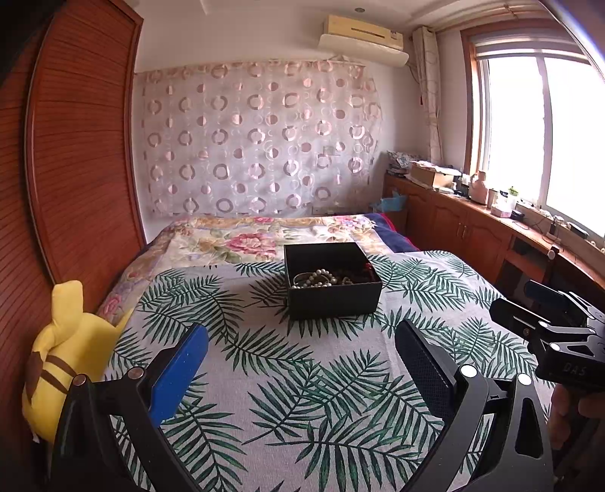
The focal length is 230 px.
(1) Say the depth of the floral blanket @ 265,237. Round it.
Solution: about 128 cm
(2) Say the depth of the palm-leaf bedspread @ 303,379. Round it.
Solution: about 23 cm
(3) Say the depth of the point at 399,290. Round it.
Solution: about 38 cm
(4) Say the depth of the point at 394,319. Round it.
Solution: about 31 cm
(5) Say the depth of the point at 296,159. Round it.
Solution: about 200 cm
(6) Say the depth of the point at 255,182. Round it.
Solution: about 202 cm
